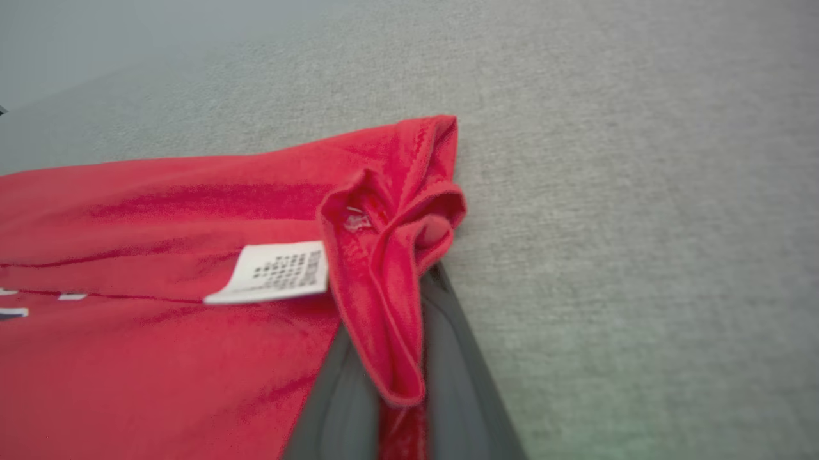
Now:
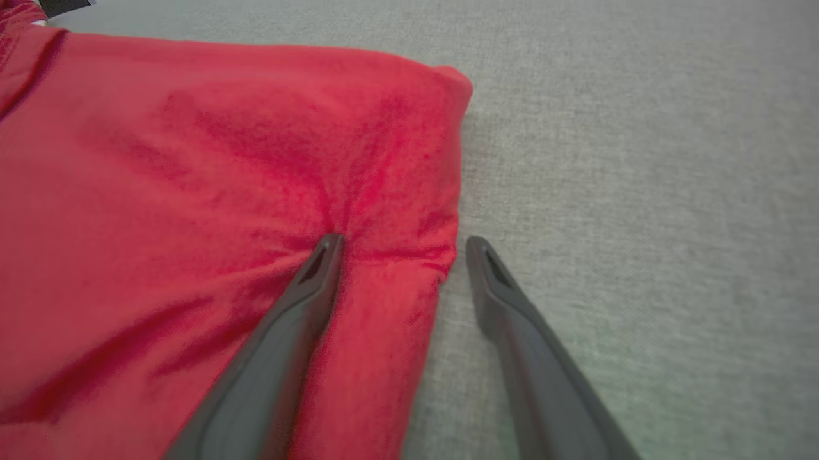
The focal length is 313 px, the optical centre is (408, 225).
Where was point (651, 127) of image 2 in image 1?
[380, 104]
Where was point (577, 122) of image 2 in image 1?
[326, 116]
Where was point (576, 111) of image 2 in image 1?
[328, 108]
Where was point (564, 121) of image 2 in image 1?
[317, 118]
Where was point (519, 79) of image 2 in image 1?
[294, 94]
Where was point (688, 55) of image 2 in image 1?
[429, 40]
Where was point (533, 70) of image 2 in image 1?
[306, 85]
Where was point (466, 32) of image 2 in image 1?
[266, 68]
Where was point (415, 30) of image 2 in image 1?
[229, 76]
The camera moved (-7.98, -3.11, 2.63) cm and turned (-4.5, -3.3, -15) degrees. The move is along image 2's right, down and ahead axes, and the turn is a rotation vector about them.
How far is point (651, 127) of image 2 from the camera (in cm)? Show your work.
Match in image 1: (380, 104)
Lens distortion: small
Without the rotation = (380, 104) rotated by (4.5, 3.3, 15) degrees = (434, 74)
Shift in x = 434 - 651 = -217 px
Pixels from centre = 434 - 408 = 26 px
Depth = (focal length × move right - pixels from centre × move ahead) / shift = (313 × (-7.98) - 26 × 2.63) / (-217) = (-2497.74 - 68.38) / (-217) = -2566.12 / (-217) = 11.8 cm
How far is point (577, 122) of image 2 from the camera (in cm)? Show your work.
Match in image 1: (326, 116)
Lens distortion: small
Without the rotation = (326, 116) rotated by (4.5, 3.3, 15) degrees = (377, 73)
Shift in x = 377 - 577 = -200 px
Pixels from centre = 377 - 408 = -31 px
Depth = (focal length × move right - pixels from centre × move ahead) / shift = (313 × (-7.98) - (-31) × 2.63) / (-200) = (-2497.74 - (-81.53)) / (-200) = -2416.21 / (-200) = 12.1 cm
